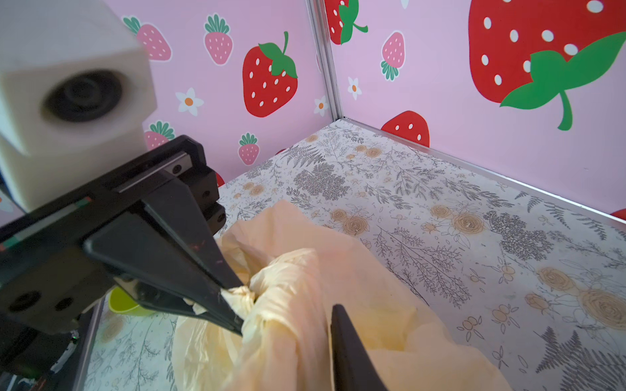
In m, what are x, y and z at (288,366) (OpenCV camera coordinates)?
(-0.007, 0.049, 0.069)

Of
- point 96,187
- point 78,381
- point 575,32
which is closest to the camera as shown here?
point 96,187

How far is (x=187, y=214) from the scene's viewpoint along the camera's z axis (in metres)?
0.11

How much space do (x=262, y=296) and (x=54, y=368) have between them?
1.626 ft

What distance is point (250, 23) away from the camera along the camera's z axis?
56.4 cm

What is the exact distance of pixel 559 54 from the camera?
0.952 feet

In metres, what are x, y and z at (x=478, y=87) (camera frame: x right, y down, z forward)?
(0.286, -0.175, 0.387)

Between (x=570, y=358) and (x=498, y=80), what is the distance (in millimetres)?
351

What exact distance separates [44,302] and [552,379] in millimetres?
372

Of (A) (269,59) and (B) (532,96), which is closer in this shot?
(B) (532,96)

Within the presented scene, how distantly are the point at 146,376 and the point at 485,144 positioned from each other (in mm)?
653

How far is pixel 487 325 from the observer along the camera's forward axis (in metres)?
0.26

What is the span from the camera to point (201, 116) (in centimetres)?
59.6

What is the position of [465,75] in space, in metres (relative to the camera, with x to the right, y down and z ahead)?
(0.271, -0.199, 0.396)

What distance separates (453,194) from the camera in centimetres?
39.7

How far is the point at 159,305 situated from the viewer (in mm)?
122

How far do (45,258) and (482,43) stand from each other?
520mm

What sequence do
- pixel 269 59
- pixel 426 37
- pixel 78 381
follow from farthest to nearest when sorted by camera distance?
pixel 269 59, pixel 426 37, pixel 78 381

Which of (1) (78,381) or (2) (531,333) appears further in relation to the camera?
(1) (78,381)

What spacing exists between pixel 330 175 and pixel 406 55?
28.9 cm

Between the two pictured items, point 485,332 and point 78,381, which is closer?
point 485,332

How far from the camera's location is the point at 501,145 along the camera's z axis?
0.40 m

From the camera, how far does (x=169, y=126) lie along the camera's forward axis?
569mm
